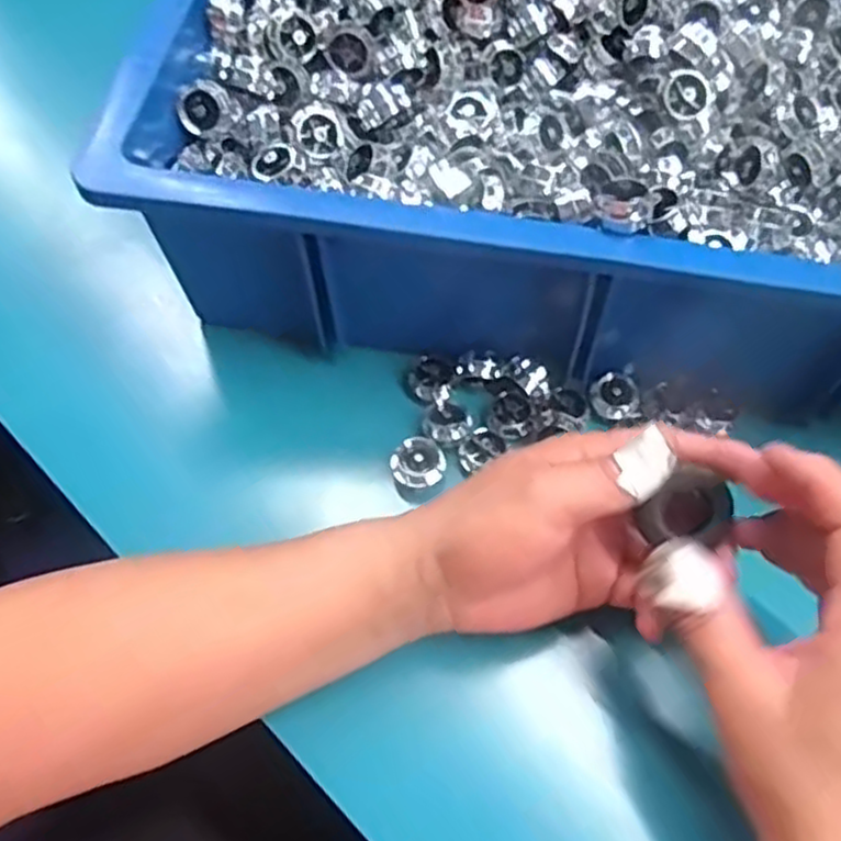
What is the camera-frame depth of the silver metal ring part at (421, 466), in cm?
39.6
